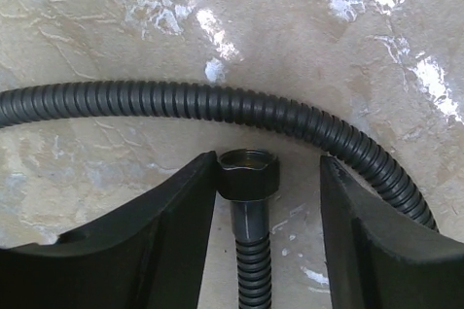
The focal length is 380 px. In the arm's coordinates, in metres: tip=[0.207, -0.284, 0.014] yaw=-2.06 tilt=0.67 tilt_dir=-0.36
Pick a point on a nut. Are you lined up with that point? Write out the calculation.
Nut: pixel (248, 175)
Spot straight below the gripper: (267, 163)
Offset right in the picture ≈ -0.004 m
Offset up in the picture ≈ 0.000 m
Picture right, in the arm's axes = (cos(yaw), sin(yaw)) = (cos(-2.06), sin(-2.06)) = (-0.470, -0.883)
Picture up, in the arm's axes = (-sin(yaw), cos(yaw)) = (0.883, -0.470)
Move = offset right * picture right + offset up * picture up = -0.004 * (-0.470, -0.883) + 0.000 * (0.883, -0.470) = (0.002, 0.004) m
Target = tip + move = (0.207, -0.284) + (0.002, 0.004) = (0.209, -0.280) m
Length of the move = sqrt(0.002^2 + 0.004^2) = 0.004 m
Lined up (within 0.02 m)? 0.004 < 0.02, so yes
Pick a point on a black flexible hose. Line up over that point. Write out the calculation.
Black flexible hose: pixel (292, 118)
Spot straight below the gripper: (267, 163)
Offset right in the picture ≈ 0.010 m
Offset up in the picture ≈ 0.019 m
Picture right, in the arm's axes = (cos(yaw), sin(yaw)) = (cos(-2.06), sin(-2.06)) = (-0.470, -0.883)
Picture up, in the arm's axes = (-sin(yaw), cos(yaw)) = (0.883, -0.470)
Move = offset right * picture right + offset up * picture up = 0.010 * (-0.470, -0.883) + 0.019 * (0.883, -0.470) = (0.012, -0.018) m
Target = tip + move = (0.207, -0.284) + (0.012, -0.018) = (0.219, -0.302) m
Length of the move = sqrt(0.012^2 + (-0.018)^2) = 0.022 m
Lined up already (within 0.02 m)? 0.022 >= 0.02, so no
